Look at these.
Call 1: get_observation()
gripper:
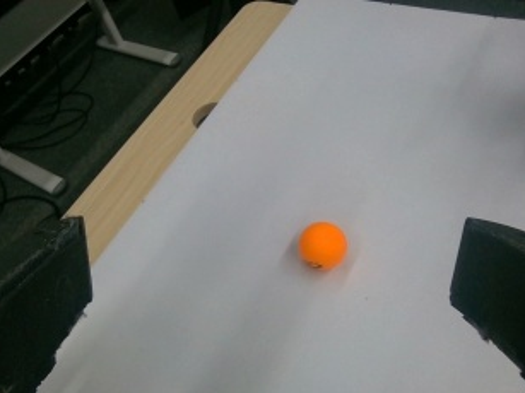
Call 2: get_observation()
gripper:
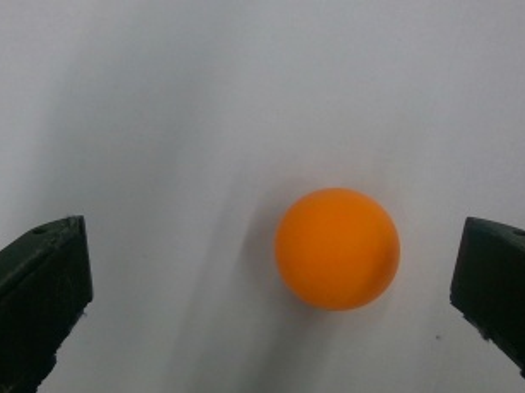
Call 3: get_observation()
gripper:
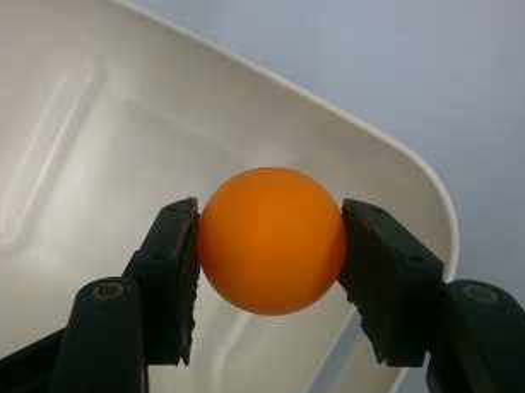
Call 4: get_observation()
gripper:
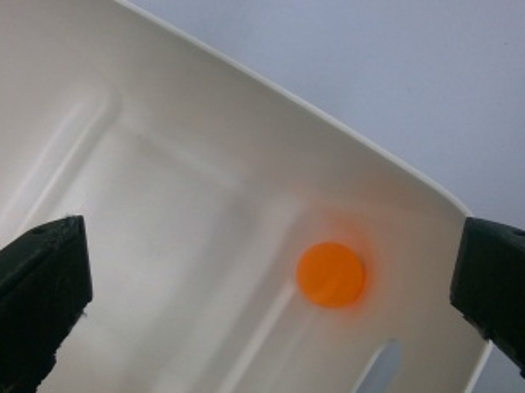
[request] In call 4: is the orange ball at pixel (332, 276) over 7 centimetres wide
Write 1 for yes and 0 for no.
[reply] 0
